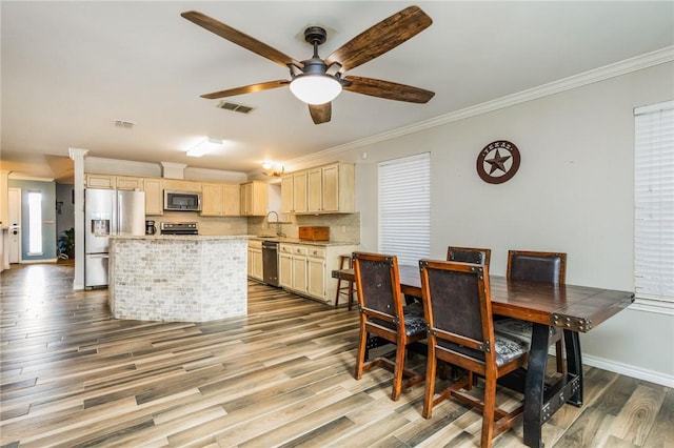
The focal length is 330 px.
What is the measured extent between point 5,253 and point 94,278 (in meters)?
4.64

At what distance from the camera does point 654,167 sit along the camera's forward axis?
264 centimetres

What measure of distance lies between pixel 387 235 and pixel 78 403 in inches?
147

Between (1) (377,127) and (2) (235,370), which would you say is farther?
(1) (377,127)

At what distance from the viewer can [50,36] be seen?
228cm

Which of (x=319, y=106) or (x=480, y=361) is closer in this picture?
(x=480, y=361)

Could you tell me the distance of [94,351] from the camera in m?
3.11

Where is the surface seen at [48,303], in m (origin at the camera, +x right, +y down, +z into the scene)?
(-4.19, 1.16, 4.87)

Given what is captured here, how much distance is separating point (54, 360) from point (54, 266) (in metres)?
8.03

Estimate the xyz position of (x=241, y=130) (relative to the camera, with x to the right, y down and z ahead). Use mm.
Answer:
(-1330, -1300, 4672)

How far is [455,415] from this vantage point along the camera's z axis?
7.04 ft

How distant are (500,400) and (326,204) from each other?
12.0ft

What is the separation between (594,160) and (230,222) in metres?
7.15

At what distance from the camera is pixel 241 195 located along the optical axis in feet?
25.8

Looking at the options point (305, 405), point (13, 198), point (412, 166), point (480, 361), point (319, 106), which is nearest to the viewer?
point (480, 361)

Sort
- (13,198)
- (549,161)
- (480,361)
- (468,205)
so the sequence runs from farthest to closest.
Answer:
(13,198) > (468,205) > (549,161) > (480,361)

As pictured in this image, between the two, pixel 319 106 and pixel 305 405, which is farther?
pixel 319 106

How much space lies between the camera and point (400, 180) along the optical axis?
4672 millimetres

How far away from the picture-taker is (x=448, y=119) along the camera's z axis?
3998 mm

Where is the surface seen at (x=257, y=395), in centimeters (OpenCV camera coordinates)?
(-56, 122, 237)

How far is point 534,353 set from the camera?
6.27 ft

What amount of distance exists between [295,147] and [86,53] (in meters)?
3.38

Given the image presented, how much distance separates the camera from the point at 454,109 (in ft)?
12.5
